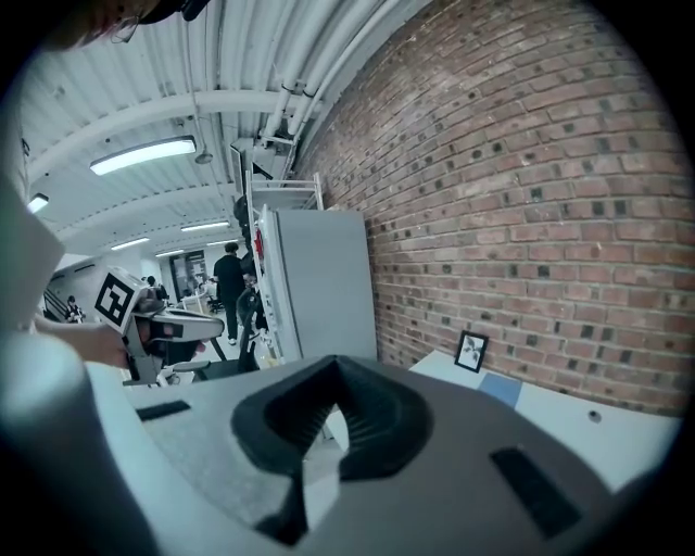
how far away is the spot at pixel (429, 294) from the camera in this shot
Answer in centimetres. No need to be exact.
Around 72 centimetres.

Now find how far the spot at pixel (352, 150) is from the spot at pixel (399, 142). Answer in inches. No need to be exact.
17 inches or so.

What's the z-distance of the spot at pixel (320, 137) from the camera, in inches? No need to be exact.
50 inches.

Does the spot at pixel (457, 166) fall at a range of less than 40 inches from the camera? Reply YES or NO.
YES

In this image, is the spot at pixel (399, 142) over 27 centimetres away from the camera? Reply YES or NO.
YES

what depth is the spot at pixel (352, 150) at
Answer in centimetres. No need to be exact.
About 96 centimetres.

